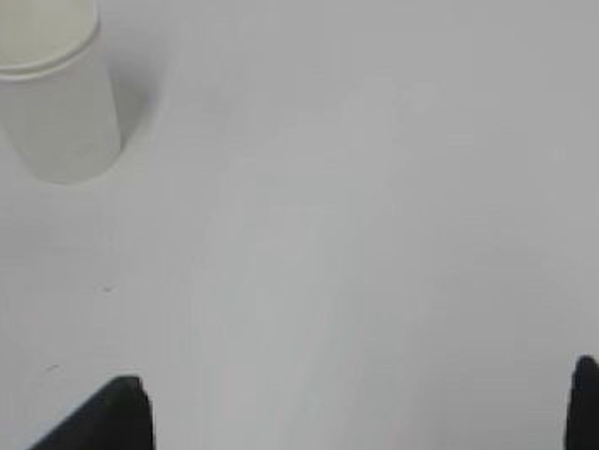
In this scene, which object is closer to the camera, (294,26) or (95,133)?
(95,133)

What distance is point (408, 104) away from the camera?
0.490 meters

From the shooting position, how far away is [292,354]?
387 millimetres

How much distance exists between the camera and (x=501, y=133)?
47.2 centimetres

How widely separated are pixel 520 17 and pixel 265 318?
27.7cm

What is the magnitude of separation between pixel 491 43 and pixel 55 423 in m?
0.339

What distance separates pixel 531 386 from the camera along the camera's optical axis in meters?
0.370

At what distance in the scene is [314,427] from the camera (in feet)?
1.191

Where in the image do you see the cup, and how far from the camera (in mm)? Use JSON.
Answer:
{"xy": [34, 70], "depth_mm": 394}

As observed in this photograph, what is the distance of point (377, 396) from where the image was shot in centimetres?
37.1

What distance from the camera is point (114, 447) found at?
0.341 ft

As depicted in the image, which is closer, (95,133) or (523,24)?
(95,133)

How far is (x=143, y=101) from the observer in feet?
1.645

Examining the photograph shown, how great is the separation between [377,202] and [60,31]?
7.31 inches

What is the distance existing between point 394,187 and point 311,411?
0.140 meters

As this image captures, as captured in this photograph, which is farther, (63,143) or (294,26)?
(294,26)

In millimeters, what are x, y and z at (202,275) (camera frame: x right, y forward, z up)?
(-48, 419, -25)

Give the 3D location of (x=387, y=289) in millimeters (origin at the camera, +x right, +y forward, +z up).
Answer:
(44, 408, -32)
